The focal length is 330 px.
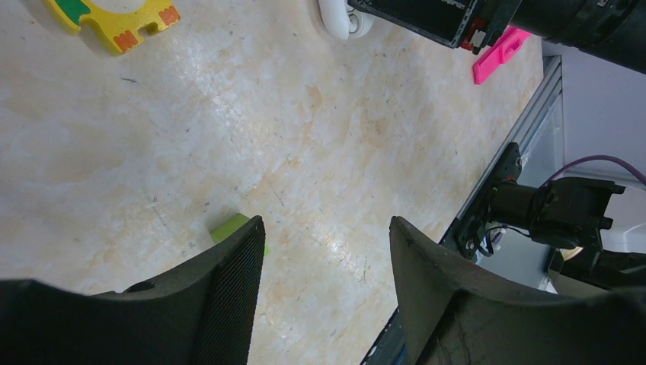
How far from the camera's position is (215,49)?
7.85 inches

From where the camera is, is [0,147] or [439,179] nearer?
[0,147]

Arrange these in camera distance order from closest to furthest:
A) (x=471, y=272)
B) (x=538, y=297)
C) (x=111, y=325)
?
(x=111, y=325) < (x=538, y=297) < (x=471, y=272)

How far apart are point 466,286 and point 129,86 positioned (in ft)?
0.609

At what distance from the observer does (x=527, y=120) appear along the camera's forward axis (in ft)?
1.811

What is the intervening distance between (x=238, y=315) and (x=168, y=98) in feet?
0.457

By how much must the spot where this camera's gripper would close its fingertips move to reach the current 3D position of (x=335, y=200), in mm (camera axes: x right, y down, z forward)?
(6, -3, 146)

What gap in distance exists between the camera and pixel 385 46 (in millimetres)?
295

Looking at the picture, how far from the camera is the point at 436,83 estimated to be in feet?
1.178

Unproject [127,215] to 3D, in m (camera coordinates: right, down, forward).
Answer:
(-0.115, 0.019, 0.187)

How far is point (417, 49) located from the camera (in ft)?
1.069

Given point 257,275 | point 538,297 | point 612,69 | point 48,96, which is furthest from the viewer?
point 612,69

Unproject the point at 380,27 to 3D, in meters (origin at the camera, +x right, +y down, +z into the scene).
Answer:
(0.046, -0.136, 0.287)

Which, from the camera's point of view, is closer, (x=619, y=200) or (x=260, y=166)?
(x=260, y=166)

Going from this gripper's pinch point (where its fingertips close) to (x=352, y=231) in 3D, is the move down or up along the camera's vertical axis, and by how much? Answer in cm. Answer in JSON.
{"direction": "down", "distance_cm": 2.8}

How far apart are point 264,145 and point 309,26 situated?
9.4 cm

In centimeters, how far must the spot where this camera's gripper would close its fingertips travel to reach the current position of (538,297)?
9.3

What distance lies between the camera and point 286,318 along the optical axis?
0.936 ft

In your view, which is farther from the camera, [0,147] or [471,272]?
[0,147]

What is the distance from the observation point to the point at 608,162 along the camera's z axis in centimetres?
67.8

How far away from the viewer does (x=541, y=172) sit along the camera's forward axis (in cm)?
64.5

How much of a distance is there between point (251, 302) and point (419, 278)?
6.0cm

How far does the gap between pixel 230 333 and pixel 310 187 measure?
18.3 cm

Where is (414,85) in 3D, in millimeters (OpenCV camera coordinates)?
(87, -99, 334)

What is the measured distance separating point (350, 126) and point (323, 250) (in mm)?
113

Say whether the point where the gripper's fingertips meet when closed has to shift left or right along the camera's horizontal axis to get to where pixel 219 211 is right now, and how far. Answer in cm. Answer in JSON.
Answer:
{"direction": "left", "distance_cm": 7.4}

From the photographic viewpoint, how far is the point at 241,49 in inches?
8.25
